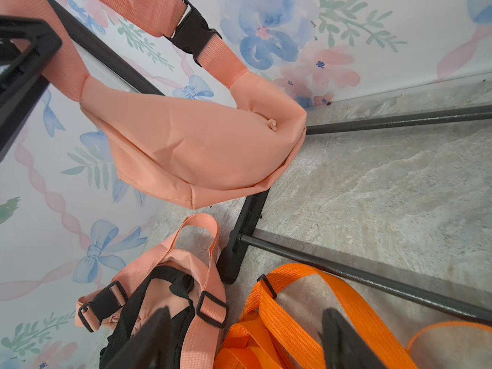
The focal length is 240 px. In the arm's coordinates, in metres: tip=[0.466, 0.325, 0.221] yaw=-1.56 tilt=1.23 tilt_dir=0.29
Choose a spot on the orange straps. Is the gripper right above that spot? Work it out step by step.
Orange straps: at (291, 333)
Where the gripper would land: (383, 363)
Offset right in the image: about -0.073 m
Offset up in the image: about 0.024 m
Image right, in the arm's axes = (cos(yaw), sin(yaw)) = (cos(-1.56), sin(-1.56)) = (0.011, -1.000)
Image up, in the arm's axes = (-sin(yaw), cos(yaw)) = (1.000, 0.011)
Move = offset right * image right + offset up * image up = -0.073 * (0.011, -1.000) + 0.024 * (1.000, 0.011) = (0.023, 0.073) m
New position = tip + move = (0.466, 0.325) + (0.023, 0.073) = (0.489, 0.398) m
Distance to move = sqrt(0.023^2 + 0.073^2) = 0.077 m
Lined up (within 0.02 m)? 0.077 >= 0.02, so no
